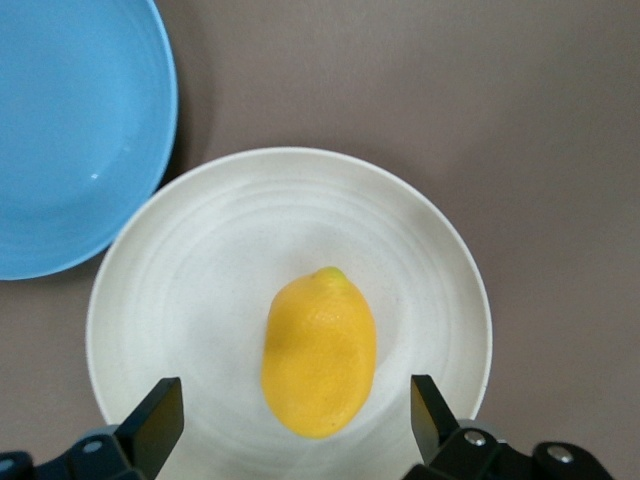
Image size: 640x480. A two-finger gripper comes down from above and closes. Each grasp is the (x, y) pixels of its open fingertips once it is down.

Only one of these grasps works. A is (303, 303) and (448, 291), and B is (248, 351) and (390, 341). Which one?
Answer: B

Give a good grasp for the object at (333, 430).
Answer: [[246, 339], [391, 342]]

